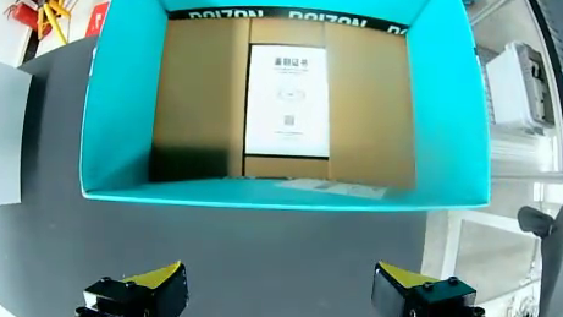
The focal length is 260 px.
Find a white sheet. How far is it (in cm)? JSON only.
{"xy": [286, 103], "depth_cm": 34.6}
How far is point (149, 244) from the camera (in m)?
0.35
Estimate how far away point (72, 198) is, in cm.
34.9
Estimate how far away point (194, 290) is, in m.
0.35
